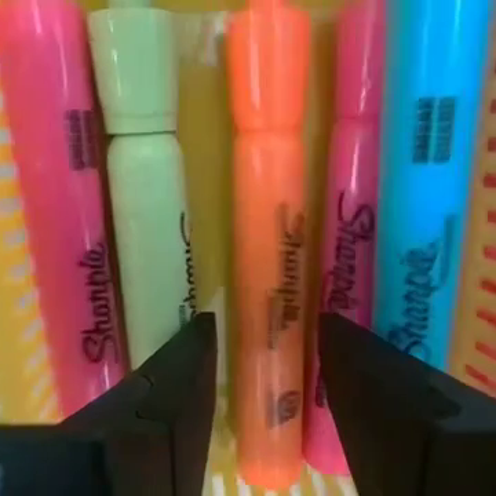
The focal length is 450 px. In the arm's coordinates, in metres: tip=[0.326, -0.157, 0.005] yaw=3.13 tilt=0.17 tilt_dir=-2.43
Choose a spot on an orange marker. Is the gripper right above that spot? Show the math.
Orange marker: pixel (267, 236)
Going straight down, the gripper lands at: (267, 326)
Error right in the picture ≈ -0.002 m
Error up in the picture ≈ 0.025 m
Picture right, in the arm's axes = (cos(yaw), sin(yaw)) = (cos(3.13), sin(3.13)) = (-1.000, 0.012)
Picture up, in the arm's axes = (-sin(yaw), cos(yaw)) = (-0.012, -1.000)
Move = error right × picture right + error up × picture up = -0.002 × (-1.000, 0.012) + 0.025 × (-0.012, -1.000) = (0.002, -0.025) m
New position = tip + move = (0.326, -0.157) + (0.002, -0.025) = (0.328, -0.182) m
Distance to move = √(0.002² + (-0.025)²) = 0.025 m
Lined up (within 0.02 m)? 0.025 ≥ 0.02, so no
